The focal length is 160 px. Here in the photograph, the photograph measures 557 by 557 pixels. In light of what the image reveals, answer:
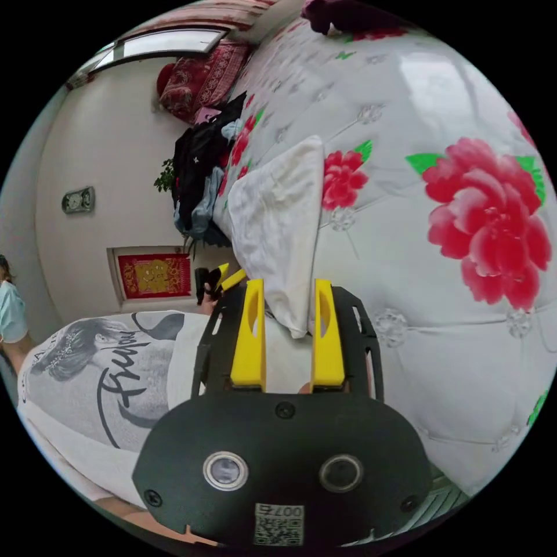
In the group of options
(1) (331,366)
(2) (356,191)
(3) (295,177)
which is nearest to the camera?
(1) (331,366)

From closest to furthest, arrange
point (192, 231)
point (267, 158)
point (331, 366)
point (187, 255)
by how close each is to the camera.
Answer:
point (331, 366)
point (267, 158)
point (192, 231)
point (187, 255)

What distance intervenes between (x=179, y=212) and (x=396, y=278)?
4.029 ft

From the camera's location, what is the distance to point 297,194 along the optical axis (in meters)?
0.245

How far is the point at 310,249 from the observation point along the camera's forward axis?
230 millimetres

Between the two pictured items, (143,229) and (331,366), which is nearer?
(331,366)

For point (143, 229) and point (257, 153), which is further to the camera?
point (143, 229)

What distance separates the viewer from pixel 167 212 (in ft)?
6.036

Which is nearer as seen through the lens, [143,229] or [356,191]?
[356,191]

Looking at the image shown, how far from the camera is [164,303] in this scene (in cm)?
240.4

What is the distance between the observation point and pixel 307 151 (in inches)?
8.64

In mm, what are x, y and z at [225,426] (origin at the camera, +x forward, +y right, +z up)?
(39, -17, -45)

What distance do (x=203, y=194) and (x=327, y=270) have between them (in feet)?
3.108

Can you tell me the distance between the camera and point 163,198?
5.607 ft

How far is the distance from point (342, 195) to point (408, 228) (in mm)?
95

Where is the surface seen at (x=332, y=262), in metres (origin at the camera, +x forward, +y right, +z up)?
(0.201, 0.068, 0.028)

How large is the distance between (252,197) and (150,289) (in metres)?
2.918

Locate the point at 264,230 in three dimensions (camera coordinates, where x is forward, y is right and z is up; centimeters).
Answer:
(33.2, -3.0, 11.3)

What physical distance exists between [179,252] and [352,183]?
2.712 m

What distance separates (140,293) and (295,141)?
10.407 ft

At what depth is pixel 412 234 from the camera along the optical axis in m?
0.117

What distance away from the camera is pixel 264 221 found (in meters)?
0.332

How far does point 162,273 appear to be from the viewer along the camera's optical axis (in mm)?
2291
